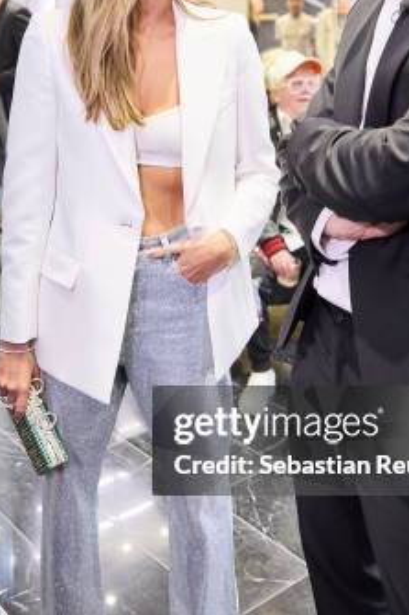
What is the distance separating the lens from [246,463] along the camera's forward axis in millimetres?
3151

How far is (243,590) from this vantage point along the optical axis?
2.37 m

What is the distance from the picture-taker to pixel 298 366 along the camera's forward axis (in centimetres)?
156

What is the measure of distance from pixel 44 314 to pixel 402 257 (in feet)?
2.54

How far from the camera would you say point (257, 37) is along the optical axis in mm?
3972

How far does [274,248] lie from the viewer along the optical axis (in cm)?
291

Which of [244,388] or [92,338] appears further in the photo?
[244,388]

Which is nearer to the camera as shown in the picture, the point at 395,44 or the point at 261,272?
the point at 395,44

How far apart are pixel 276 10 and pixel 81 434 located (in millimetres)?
3021

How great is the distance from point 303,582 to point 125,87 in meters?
1.58

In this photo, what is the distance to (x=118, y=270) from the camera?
1.58m

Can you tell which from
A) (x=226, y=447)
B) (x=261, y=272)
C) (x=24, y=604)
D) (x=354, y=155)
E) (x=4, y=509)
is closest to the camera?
(x=354, y=155)

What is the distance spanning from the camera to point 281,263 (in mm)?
2848

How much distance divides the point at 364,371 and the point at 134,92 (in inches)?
27.9

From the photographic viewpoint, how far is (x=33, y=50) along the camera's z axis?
153 cm

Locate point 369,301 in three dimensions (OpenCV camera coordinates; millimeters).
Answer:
(269, -9, 1276)

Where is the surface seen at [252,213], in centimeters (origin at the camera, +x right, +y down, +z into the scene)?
(10, -20, 170)

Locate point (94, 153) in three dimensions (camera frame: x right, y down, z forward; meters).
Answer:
(-0.22, -0.30, 1.55)

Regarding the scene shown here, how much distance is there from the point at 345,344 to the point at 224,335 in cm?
38

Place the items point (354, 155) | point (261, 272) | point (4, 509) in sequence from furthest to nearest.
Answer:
point (261, 272) → point (4, 509) → point (354, 155)

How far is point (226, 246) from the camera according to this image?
1.61 metres

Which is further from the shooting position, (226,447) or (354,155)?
(226,447)

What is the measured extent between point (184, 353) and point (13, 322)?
0.36 m
